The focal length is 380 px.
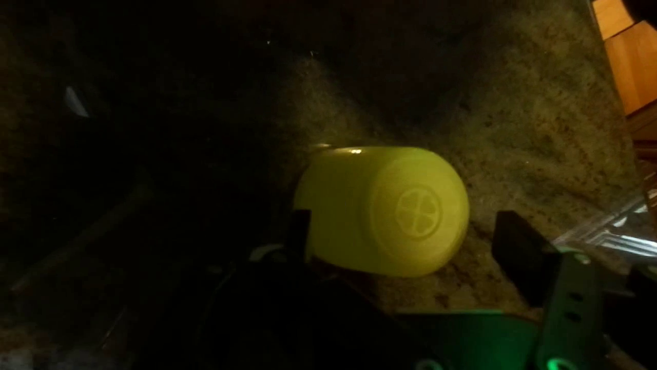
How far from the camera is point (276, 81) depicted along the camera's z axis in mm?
242

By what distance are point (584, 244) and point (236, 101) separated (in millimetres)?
301

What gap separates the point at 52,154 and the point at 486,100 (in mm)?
287

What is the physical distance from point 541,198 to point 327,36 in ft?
0.69

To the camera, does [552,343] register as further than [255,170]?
No

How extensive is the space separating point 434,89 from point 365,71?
53 millimetres

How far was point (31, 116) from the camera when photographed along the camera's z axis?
213 millimetres

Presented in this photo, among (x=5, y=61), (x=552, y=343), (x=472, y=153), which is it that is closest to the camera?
(x=552, y=343)

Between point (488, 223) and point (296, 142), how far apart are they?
16.2 cm

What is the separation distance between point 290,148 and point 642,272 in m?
0.19

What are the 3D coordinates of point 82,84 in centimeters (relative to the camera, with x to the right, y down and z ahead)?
(-14.3, -5.9, 21.7)

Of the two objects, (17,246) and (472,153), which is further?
(472,153)

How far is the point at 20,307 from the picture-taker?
22.5 cm

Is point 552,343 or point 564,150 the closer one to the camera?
point 552,343

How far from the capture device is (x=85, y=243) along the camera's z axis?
0.23 meters

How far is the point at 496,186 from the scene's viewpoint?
29.1cm

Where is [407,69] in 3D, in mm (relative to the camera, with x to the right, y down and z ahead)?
(54, -82, 263)

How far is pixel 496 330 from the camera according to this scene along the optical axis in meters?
0.09

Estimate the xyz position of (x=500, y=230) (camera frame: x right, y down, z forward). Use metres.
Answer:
(0.070, 0.018, 0.156)

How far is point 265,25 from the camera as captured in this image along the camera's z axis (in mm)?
237

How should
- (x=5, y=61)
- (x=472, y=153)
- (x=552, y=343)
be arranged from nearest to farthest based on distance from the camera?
(x=552, y=343), (x=5, y=61), (x=472, y=153)

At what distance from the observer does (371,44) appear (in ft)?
0.83

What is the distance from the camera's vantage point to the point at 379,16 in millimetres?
253
